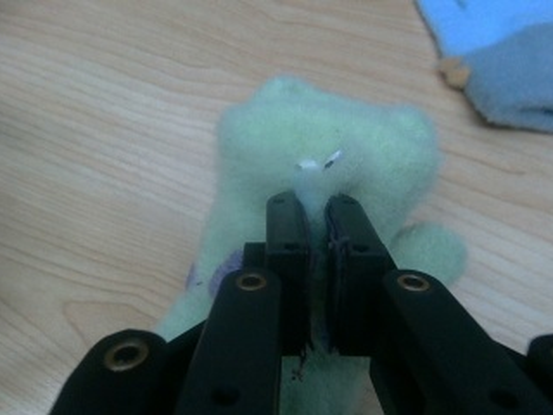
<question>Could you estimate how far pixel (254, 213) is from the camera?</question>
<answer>9.8 cm.</answer>
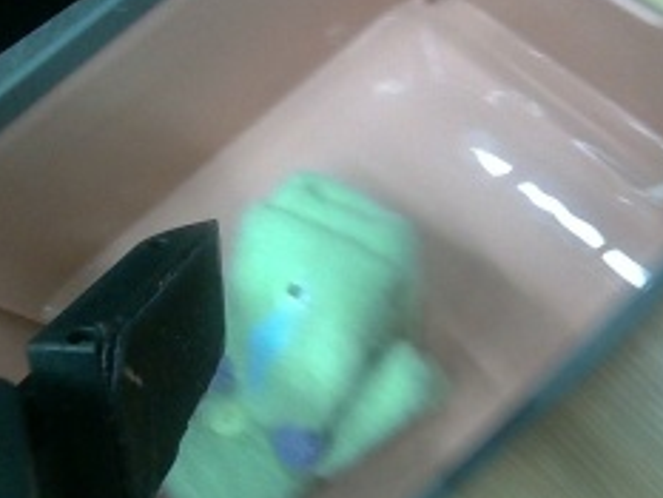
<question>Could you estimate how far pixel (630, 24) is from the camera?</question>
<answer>20.2 cm.</answer>
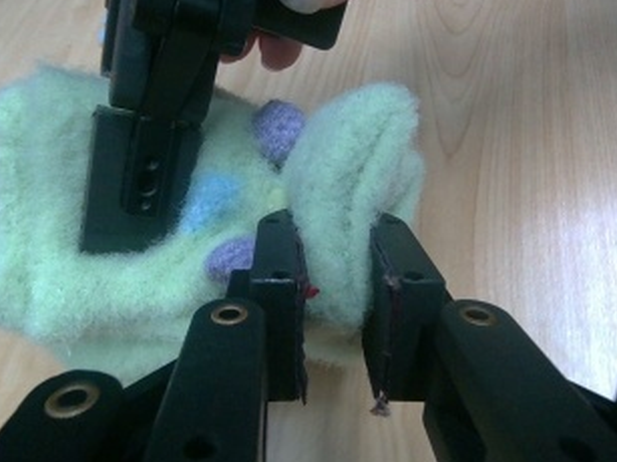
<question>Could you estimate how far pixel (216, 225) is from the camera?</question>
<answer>10.0 cm.</answer>
